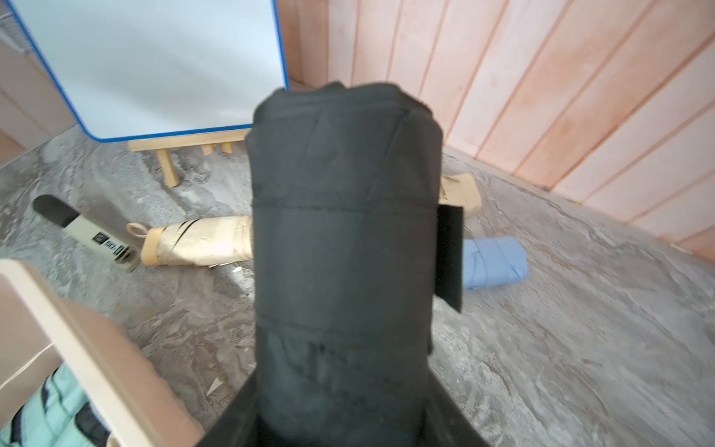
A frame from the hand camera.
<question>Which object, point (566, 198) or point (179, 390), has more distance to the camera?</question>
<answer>That's point (566, 198).</answer>
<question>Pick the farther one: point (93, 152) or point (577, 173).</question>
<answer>Point (93, 152) lies farther out.</answer>
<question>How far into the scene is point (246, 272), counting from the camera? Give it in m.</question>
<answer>Roughly 0.359 m.</answer>
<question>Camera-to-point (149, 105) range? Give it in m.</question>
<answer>Depth: 0.354 m.</answer>
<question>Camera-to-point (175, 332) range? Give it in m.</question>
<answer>Its depth is about 0.319 m.</answer>
